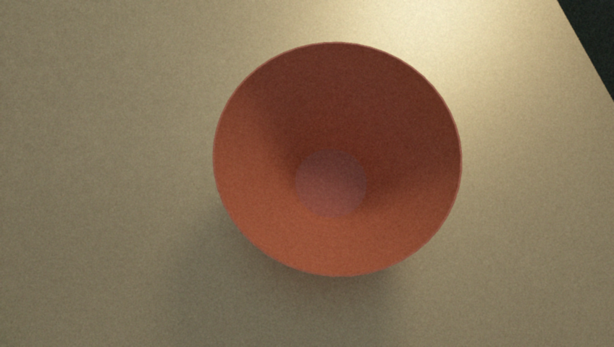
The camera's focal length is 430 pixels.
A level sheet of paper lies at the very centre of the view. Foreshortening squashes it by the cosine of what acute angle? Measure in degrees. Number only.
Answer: 17
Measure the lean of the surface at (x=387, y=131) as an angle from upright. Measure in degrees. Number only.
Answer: 36
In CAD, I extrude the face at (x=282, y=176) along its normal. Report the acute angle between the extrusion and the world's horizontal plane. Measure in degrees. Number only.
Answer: 38
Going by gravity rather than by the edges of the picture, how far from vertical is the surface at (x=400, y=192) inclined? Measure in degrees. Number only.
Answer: 36
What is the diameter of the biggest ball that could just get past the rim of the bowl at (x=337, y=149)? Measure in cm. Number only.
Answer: 15.0
